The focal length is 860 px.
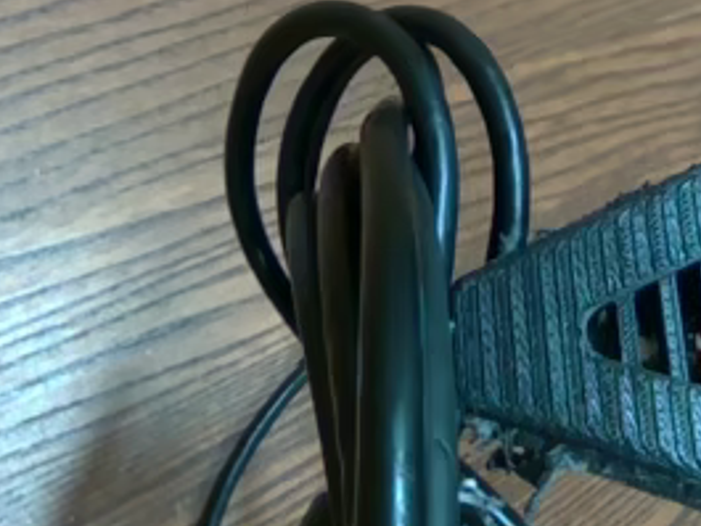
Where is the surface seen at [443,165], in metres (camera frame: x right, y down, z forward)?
(0.009, -0.010, 0.086)

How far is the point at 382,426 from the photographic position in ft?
0.217

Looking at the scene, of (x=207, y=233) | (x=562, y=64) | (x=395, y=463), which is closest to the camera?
(x=395, y=463)

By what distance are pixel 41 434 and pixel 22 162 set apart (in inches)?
2.85

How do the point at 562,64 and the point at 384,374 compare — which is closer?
the point at 384,374

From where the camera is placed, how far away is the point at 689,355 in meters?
0.091

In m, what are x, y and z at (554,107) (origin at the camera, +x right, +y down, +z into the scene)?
(0.079, -0.061, 0.328)

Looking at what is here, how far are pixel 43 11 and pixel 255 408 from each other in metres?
0.129

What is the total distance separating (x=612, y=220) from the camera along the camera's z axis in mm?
95

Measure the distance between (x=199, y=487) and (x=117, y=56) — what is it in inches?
4.95

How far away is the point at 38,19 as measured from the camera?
250 mm

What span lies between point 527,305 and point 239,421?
6.09 inches

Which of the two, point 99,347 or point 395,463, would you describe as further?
point 99,347

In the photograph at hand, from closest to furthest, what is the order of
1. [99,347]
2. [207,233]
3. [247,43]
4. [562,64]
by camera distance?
[99,347] → [207,233] → [247,43] → [562,64]

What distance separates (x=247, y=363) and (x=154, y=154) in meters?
0.066

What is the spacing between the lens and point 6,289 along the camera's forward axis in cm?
22.3

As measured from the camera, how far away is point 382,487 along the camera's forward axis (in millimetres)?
63

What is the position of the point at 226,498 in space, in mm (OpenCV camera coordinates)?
(-32, 61, 227)

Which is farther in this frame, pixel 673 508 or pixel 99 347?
pixel 673 508

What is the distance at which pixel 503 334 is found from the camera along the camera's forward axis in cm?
9.5

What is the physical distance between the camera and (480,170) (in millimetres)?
301

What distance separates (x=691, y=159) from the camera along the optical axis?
353 millimetres
